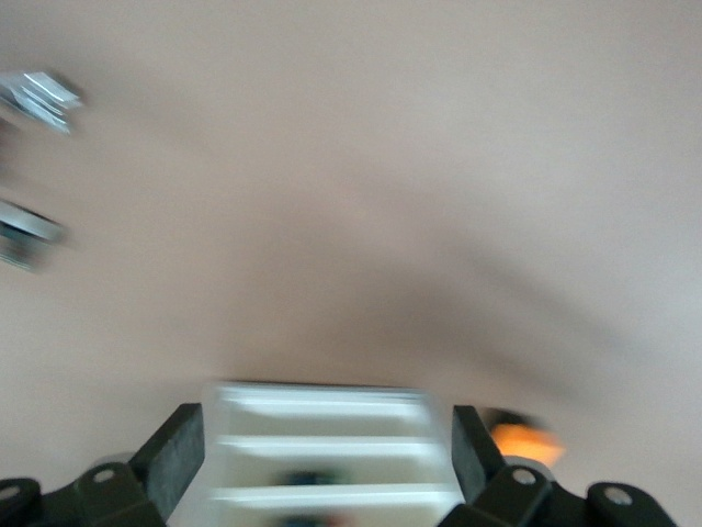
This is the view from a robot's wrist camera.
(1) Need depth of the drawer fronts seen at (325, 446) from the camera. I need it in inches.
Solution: Roughly 19.9 inches from the viewpoint.
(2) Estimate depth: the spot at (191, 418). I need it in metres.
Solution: The spot at (191, 418) sits about 0.139 metres away.
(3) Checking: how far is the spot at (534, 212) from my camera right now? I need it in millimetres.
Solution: 501 millimetres, roughly.
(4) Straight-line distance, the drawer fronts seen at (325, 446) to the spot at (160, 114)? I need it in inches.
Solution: About 15.9 inches apart.
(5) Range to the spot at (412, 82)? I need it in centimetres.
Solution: Looks like 41.9 centimetres.
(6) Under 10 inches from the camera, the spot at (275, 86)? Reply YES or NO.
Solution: NO
